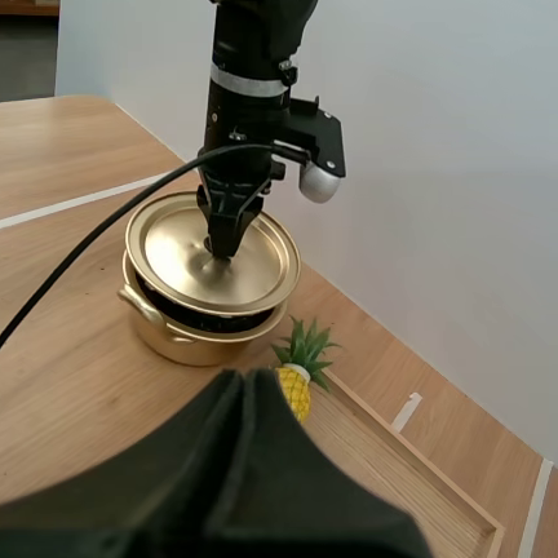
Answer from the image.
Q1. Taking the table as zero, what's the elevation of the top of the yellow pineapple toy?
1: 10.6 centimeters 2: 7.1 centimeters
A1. 2

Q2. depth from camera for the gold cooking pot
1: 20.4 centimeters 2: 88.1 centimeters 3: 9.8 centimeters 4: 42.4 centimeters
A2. 4

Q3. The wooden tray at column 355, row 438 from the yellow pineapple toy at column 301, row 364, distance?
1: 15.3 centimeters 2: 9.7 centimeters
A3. 2

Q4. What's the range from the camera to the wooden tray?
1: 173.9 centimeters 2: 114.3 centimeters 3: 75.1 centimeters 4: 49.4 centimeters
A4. 4

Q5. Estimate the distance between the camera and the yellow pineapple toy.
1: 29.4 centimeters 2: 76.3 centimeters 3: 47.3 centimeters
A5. 3

